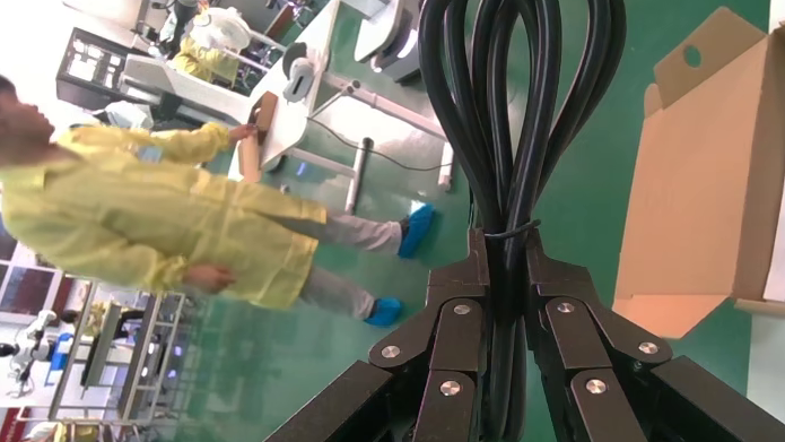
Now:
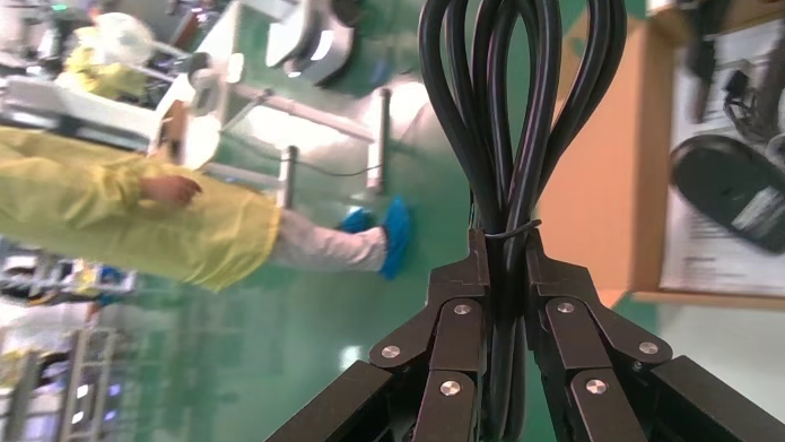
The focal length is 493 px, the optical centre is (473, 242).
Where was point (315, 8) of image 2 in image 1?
[405, 8]
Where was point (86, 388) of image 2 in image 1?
[155, 345]
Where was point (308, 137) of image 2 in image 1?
[386, 130]
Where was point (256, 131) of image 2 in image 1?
[333, 122]
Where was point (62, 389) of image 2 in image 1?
[135, 344]
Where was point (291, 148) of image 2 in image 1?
[367, 140]
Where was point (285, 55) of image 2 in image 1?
[371, 51]
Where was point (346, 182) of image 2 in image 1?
[416, 177]
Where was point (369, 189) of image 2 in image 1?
[439, 186]
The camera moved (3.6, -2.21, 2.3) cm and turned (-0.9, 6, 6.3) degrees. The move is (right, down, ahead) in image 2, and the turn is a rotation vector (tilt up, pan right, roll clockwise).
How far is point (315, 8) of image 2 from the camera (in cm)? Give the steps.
Match in image 1: (405, 8)
Lens distortion: small
Without the rotation = (405, 8) rotated by (0.9, -6, -6.3) degrees = (324, 5)
Disparity in x = 324 - 315 = 9 px, too small to triangulate
Depth by eye ~ 223.2 cm
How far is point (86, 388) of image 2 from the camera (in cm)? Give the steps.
Match in image 1: (155, 345)
Lens distortion: small
Without the rotation = (155, 345) rotated by (0.9, -6, -6.3) degrees = (92, 384)
Disparity in x = 92 - 86 = 6 px, too small to triangulate
Depth by eye ~ 431.4 cm
